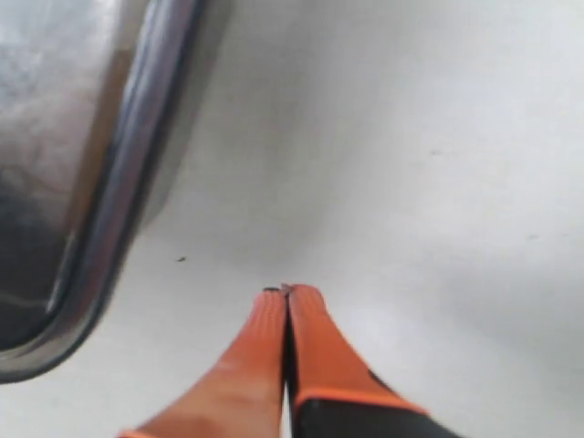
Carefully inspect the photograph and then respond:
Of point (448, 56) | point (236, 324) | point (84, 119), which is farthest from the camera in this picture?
point (236, 324)

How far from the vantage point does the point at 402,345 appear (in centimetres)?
19.0

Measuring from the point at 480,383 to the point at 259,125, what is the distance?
0.462 ft

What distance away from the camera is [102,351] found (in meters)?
0.213

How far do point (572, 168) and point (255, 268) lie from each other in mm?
124

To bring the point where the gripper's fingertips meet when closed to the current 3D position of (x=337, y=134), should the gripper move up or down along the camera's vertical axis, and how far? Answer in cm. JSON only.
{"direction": "up", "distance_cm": 5.6}

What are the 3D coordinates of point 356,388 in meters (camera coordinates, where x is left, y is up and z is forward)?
(-0.010, -0.030, 0.072)

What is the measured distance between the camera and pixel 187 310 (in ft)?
0.657

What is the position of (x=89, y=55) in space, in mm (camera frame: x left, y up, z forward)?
(75, 54, 170)

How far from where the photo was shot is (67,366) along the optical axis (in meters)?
0.218

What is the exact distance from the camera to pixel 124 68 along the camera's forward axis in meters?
0.169

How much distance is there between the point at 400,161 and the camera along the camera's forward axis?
0.550ft

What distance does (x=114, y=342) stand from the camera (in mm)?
210

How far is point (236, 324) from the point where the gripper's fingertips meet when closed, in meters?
0.085

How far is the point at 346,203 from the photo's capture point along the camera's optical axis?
0.176m

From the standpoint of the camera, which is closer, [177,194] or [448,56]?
[448,56]

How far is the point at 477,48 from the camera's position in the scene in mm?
152

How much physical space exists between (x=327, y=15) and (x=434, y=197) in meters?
0.077

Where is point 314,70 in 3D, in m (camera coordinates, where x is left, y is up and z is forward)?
(-0.009, 0.047, 0.163)

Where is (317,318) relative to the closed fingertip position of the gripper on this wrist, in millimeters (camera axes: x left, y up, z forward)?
(-6, 7, -24)

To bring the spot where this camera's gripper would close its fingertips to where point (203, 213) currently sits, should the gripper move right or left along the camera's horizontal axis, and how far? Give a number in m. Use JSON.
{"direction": "left", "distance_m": 0.036}

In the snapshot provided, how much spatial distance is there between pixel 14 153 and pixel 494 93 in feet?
0.587

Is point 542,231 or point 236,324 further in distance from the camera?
point 236,324

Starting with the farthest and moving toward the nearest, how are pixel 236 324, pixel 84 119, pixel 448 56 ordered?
pixel 236 324 → pixel 84 119 → pixel 448 56

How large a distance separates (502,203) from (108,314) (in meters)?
0.174
